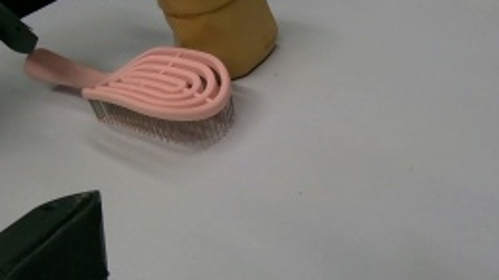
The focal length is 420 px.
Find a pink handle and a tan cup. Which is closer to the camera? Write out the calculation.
Pink handle: at (50, 68), depth ≈ 35.2 cm
Tan cup: at (219, 20), depth ≈ 29.5 cm
Depths: 29.5 < 35.2
Closer to the camera: tan cup
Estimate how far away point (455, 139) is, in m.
0.231
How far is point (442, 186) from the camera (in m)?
0.210
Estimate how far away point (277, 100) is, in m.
0.298
